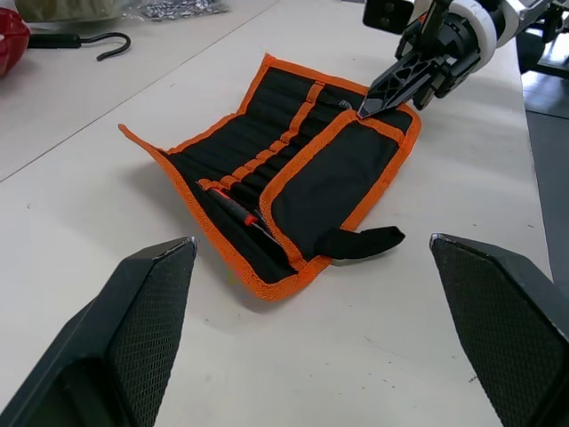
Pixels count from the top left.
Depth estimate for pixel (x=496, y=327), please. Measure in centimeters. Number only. 7.2
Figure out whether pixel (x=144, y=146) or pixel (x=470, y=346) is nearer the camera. pixel (x=470, y=346)
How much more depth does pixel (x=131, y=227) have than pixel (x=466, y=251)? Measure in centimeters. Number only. 15.3
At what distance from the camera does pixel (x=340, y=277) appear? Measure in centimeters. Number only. 21.9
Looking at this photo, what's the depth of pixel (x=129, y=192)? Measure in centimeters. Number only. 26.3
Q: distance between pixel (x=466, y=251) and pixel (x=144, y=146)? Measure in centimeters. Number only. 22.5
